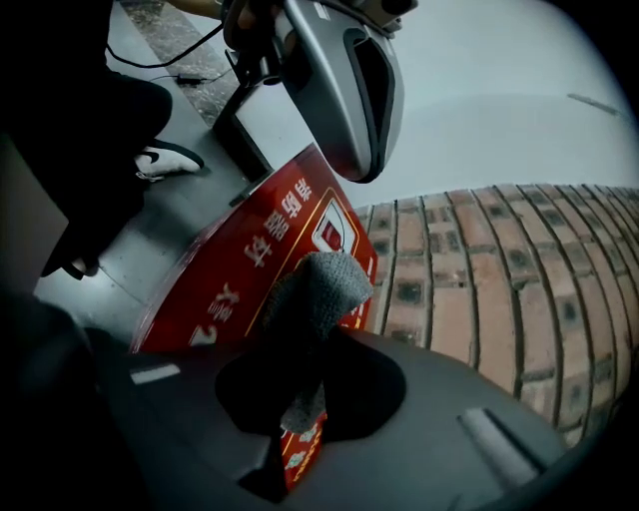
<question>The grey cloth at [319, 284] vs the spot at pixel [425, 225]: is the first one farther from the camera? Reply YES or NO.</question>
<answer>NO</answer>
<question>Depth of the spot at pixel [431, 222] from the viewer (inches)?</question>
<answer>approx. 9.7 in</answer>
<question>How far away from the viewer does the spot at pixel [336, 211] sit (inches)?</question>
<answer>approx. 6.2 in</answer>
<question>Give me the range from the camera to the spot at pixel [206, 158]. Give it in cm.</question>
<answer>approx. 51.0 cm</answer>
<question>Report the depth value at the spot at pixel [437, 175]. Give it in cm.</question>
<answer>approx. 26.1 cm</answer>
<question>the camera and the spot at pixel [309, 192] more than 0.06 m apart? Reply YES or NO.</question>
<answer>YES</answer>
